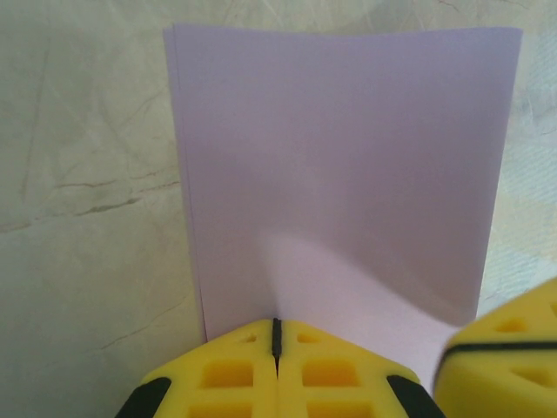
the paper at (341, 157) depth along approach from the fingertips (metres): 0.02
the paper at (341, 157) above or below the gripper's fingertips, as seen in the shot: above
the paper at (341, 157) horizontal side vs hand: right
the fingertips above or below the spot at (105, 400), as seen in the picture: above
